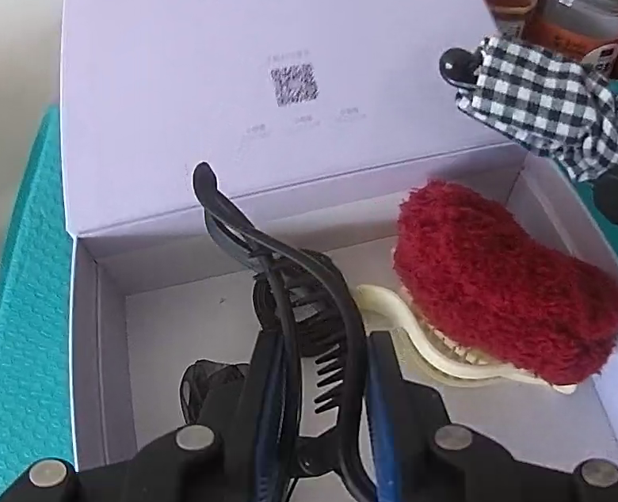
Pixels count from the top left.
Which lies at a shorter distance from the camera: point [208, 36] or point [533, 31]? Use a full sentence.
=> For point [208, 36] versus point [533, 31], closer to the camera is point [208, 36].
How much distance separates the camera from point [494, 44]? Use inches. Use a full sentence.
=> The picture puts point [494, 44] at a depth of 5 inches.
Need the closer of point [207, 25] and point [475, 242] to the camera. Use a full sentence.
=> Point [207, 25] and point [475, 242] differ in depth, and the closer of them is point [475, 242].
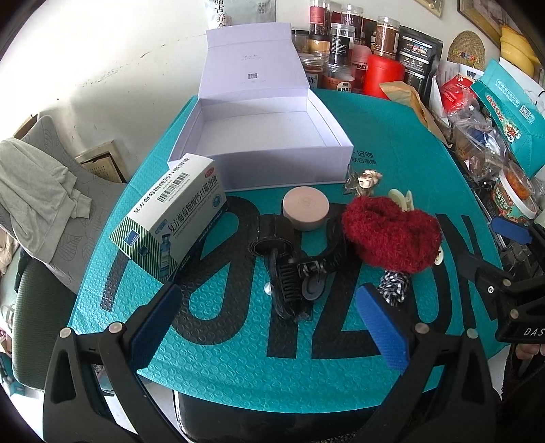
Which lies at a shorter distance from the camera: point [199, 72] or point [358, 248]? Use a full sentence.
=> For point [199, 72] versus point [358, 248], closer to the camera is point [358, 248].
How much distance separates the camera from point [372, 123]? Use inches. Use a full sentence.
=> The picture puts point [372, 123] at a depth of 15 inches.
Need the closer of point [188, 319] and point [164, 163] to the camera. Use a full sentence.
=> Point [188, 319] and point [164, 163] differ in depth, and the closer of them is point [188, 319].
